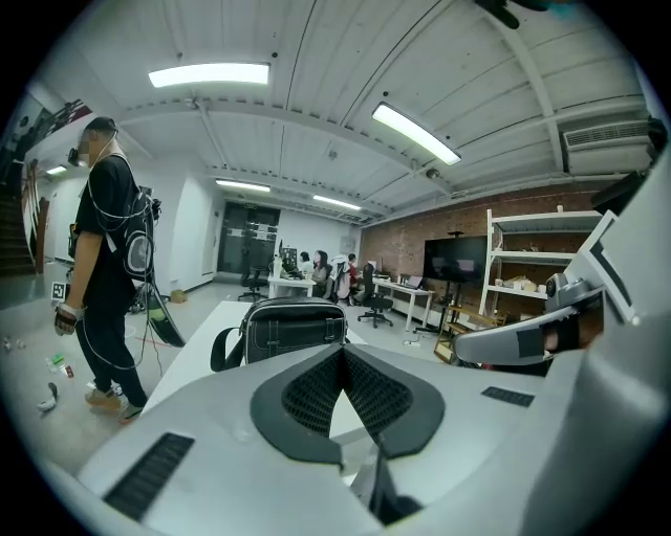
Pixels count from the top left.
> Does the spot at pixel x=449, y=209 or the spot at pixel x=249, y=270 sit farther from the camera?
The spot at pixel x=249, y=270.
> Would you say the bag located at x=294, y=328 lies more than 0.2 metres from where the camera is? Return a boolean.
True
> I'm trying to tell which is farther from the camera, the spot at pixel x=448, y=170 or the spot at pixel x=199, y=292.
The spot at pixel x=199, y=292 sits farther back.
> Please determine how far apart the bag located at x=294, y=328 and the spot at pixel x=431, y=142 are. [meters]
Just about 2.06 metres.
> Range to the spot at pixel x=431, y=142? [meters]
Roughly 1.29 metres.
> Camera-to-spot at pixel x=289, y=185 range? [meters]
Somewhere near 3.30 metres.
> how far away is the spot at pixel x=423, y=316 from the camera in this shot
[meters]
Maybe 2.89 metres.
